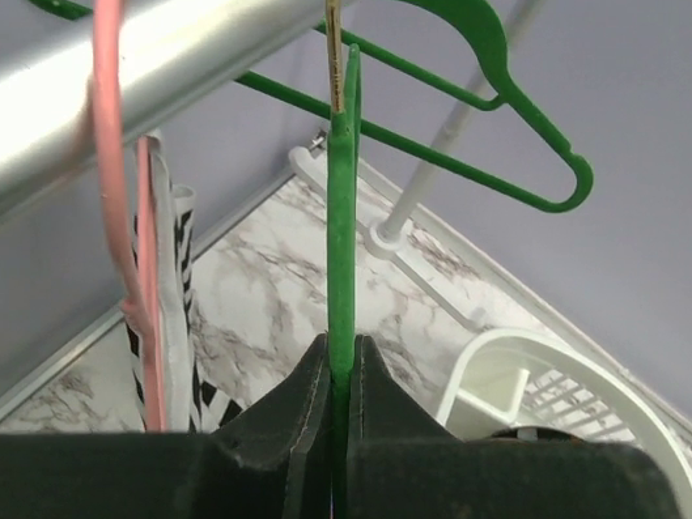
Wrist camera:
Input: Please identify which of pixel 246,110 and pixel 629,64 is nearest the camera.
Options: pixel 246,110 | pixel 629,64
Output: pixel 629,64
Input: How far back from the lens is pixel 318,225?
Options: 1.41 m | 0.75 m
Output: 0.75 m
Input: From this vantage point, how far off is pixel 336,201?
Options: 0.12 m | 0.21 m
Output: 0.12 m
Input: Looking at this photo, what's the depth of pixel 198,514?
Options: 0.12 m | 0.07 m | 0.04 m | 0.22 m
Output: 0.04 m
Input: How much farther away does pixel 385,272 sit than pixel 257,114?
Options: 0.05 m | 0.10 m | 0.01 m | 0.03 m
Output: 0.10 m
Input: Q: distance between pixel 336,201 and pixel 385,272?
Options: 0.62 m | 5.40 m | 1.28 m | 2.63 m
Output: 0.62 m
